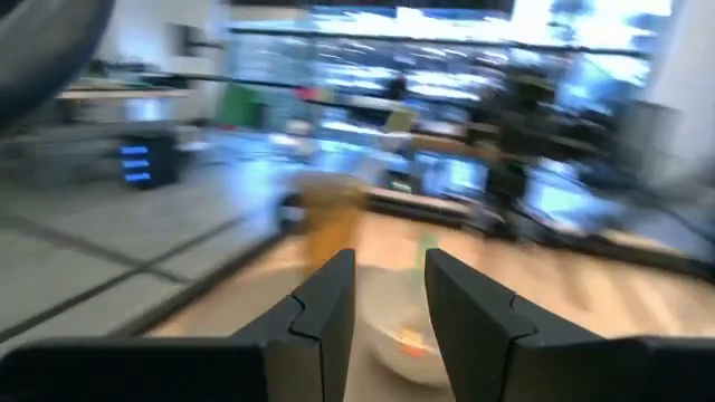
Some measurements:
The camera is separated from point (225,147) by 428.8 cm.
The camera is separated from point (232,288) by 49.9 cm.
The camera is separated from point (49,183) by 315.0 cm.
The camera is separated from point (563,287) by 58.2 cm.
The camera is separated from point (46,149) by 301.8 cm.
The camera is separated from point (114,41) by 366.9 cm.
